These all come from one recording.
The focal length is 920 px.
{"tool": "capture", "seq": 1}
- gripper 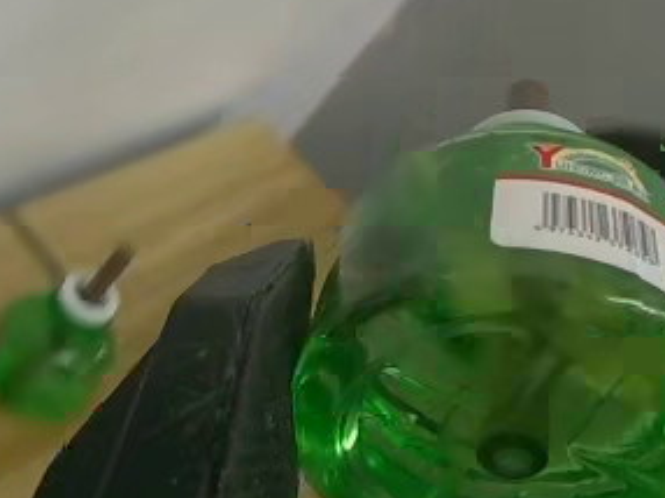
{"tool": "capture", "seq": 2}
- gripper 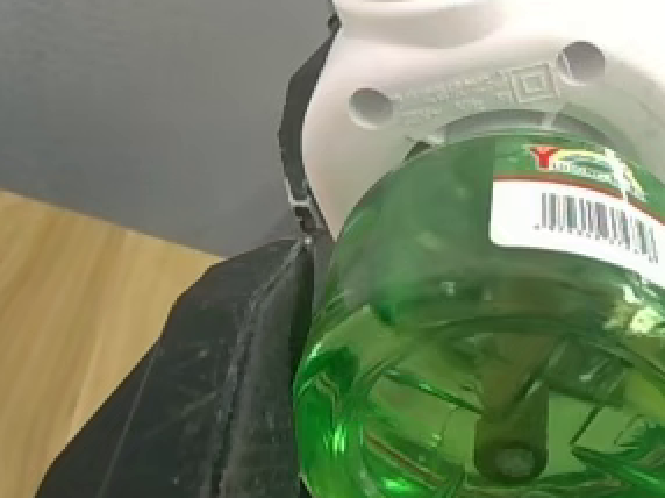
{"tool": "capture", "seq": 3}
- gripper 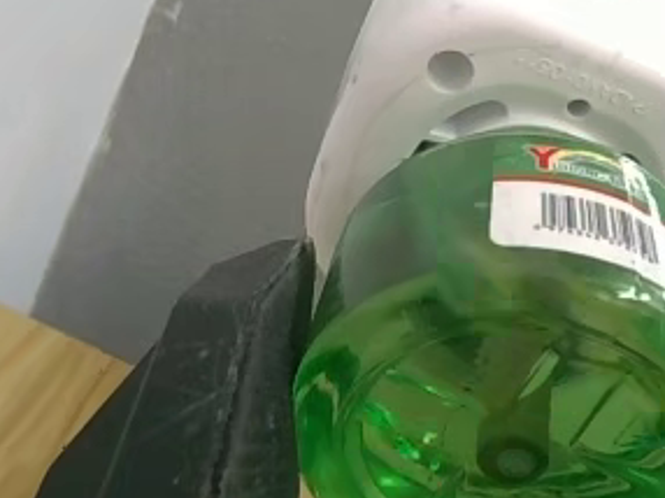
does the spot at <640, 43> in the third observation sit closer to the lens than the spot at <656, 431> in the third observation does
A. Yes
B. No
B
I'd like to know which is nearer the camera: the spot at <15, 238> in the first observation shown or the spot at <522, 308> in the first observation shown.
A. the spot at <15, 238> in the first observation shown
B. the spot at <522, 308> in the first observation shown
B
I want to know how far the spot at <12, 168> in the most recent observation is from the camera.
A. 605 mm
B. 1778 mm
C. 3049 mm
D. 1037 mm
A
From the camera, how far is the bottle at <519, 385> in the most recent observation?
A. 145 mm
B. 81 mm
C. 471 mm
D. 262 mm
B
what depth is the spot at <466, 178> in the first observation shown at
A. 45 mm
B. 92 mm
B
